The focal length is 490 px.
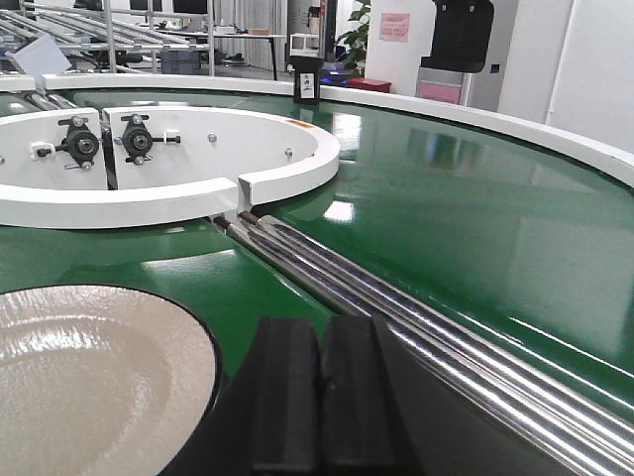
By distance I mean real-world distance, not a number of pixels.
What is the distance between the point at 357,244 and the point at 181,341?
0.30 meters

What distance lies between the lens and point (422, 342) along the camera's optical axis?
1.353 feet

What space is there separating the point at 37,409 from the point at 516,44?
339.6cm

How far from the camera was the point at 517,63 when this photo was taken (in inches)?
123.83

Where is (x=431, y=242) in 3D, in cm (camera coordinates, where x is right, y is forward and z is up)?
(14.0, 59.4, -2.6)

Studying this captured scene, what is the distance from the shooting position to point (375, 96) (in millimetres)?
1433

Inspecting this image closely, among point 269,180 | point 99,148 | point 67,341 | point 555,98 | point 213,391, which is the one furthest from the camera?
point 555,98

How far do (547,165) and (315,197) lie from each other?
1.651 feet

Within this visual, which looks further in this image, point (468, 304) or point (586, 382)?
point (468, 304)

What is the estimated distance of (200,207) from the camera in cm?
59.4

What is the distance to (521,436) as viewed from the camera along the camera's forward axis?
0.34 metres

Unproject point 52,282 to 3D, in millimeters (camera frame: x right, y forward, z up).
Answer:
(-242, 455, -57)

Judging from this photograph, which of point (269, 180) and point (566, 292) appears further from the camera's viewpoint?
point (269, 180)

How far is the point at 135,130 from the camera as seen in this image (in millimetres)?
1012

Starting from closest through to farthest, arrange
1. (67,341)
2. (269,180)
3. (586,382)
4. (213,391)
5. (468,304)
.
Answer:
(213,391) → (67,341) → (586,382) → (468,304) → (269,180)

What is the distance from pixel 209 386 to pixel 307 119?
1004 mm

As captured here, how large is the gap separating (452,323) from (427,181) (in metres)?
0.41

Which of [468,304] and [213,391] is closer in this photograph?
[213,391]

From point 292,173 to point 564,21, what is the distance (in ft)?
9.52

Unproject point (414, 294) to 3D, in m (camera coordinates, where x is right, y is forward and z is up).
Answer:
(0.098, 0.486, -0.073)

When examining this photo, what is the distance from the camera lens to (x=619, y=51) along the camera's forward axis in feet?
9.08

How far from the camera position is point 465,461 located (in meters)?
0.07

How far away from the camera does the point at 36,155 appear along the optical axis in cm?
90.3
